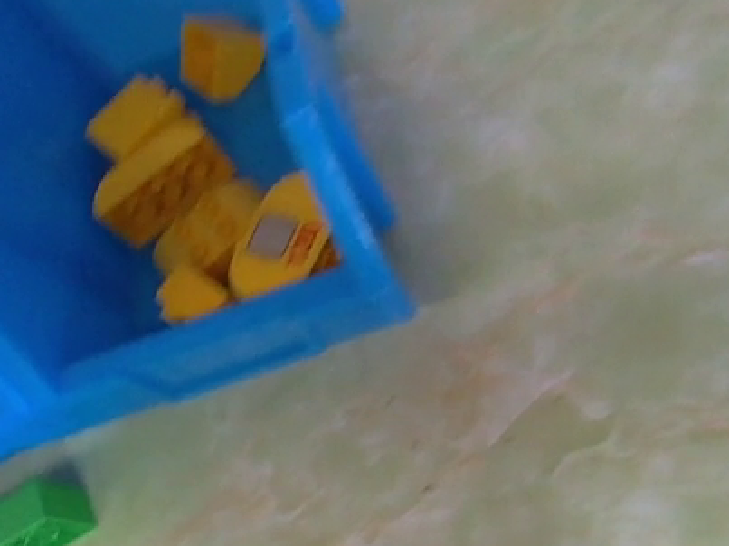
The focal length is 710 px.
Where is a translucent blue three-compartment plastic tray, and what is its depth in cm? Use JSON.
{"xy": [4, 29], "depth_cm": 31.4}
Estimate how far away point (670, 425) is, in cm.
26.8
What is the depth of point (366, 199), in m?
0.297
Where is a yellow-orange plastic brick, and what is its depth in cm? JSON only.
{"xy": [158, 183], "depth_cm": 33.5}
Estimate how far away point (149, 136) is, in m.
0.343
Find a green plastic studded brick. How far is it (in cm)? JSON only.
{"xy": [37, 517], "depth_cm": 28.6}
